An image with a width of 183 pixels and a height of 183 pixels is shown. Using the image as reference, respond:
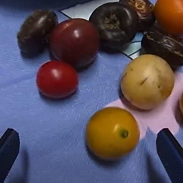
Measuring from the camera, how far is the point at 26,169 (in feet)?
0.432

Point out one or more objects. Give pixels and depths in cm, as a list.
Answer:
- yellow-orange fruit (112, 132): 11.1 cm

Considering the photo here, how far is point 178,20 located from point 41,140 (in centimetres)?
14.8

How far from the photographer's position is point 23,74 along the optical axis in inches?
6.31

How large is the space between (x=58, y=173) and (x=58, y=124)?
0.123ft

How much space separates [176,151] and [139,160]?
0.055 m

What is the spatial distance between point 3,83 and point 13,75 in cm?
1.1

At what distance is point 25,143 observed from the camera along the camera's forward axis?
13.9 centimetres

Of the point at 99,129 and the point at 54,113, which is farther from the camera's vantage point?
the point at 54,113

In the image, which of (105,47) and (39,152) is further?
(105,47)

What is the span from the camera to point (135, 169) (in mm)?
134

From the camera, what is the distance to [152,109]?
15.3cm

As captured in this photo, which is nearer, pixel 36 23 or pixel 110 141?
pixel 110 141

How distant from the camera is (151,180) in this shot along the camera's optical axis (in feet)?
0.430

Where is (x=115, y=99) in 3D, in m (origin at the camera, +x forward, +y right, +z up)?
(0.155, 0.019, -0.006)

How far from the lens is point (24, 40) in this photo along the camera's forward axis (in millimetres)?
144

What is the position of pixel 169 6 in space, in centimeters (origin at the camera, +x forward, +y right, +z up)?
(14.5, 6.7, 7.1)

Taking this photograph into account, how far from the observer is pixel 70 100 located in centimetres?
15.3
